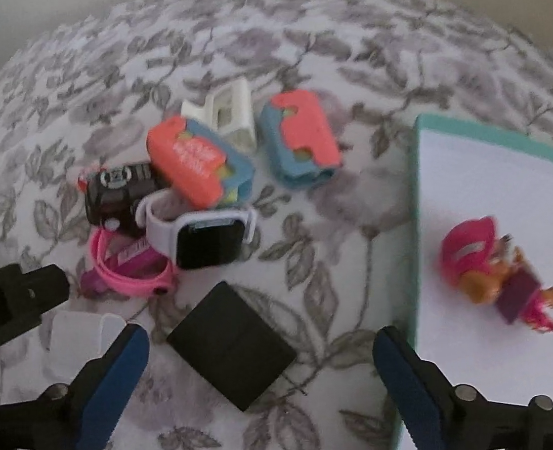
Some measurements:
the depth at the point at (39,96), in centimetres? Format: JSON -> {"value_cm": 32.3}
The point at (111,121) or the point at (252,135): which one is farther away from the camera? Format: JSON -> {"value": "point at (111,121)"}
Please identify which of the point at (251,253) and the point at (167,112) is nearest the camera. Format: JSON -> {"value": "point at (251,253)"}
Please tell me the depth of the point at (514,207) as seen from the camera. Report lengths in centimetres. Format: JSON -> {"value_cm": 16.5}
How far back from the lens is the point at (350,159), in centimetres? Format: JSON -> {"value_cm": 19.9}
